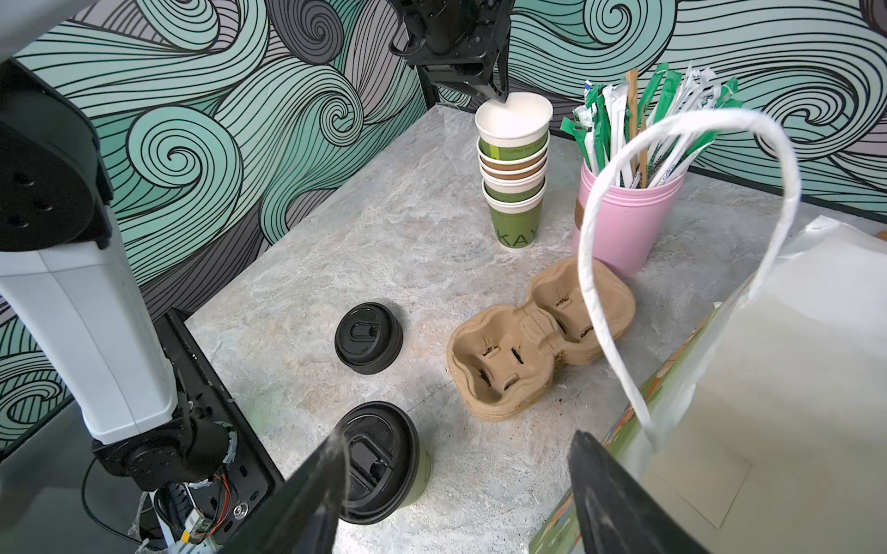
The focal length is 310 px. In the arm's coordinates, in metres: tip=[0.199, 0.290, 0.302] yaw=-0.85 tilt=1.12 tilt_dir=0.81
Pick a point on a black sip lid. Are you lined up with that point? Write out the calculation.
Black sip lid: pixel (367, 333)
Where the gripper would land if lowered straight down: (504, 503)
Error right in the picture ≈ -0.163 m
Error up in the picture ≈ 0.177 m
Picture right, in the arm's axes = (cos(yaw), sin(yaw)) = (cos(-0.85), sin(-0.85)) = (0.660, -0.751)
Picture up, in the arm's axes = (-sin(yaw), cos(yaw)) = (0.751, 0.660)
Move = error right * picture right + error up * picture up = -0.163 * (0.660, -0.751) + 0.177 * (0.751, 0.660) = (0.025, 0.239) m
New position = tip + move = (0.199, 0.290) + (0.025, 0.239) = (0.224, 0.529) m
Distance to move = sqrt(0.025^2 + 0.239^2) = 0.240 m
Lined up (within 0.02 m)? 0.240 >= 0.02, so no
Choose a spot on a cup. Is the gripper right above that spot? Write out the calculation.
Cup: pixel (513, 122)
Where the gripper would land if lowered straight down: (504, 503)
Error right in the picture ≈ 0.052 m
Error up in the picture ≈ 0.323 m
Picture right, in the arm's axes = (cos(yaw), sin(yaw)) = (cos(-0.85), sin(-0.85)) = (0.660, -0.751)
Picture up, in the arm's axes = (-sin(yaw), cos(yaw)) = (0.751, 0.660)
Move = error right * picture right + error up * picture up = 0.052 * (0.660, -0.751) + 0.323 * (0.751, 0.660) = (0.277, 0.174) m
New position = tip + move = (0.199, 0.290) + (0.277, 0.174) = (0.476, 0.464) m
Distance to move = sqrt(0.277^2 + 0.174^2) = 0.327 m
Lined up (within 0.02 m)? 0.327 >= 0.02, so no
